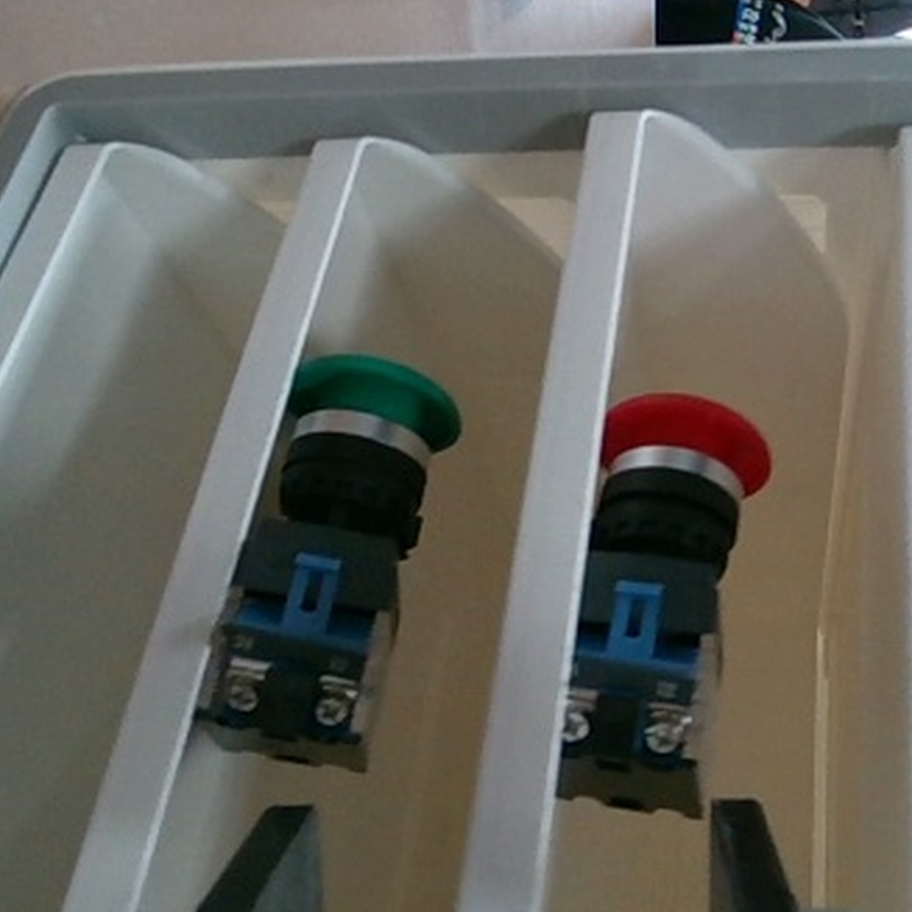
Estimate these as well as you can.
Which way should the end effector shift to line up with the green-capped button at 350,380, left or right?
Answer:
left
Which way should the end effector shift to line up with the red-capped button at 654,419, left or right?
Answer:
right
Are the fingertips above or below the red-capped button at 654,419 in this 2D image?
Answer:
below
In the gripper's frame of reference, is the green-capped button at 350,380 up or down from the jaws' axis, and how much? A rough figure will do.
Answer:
7 cm up
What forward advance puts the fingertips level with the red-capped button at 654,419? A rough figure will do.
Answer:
approximately 6 cm
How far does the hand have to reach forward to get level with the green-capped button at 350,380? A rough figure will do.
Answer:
approximately 6 cm
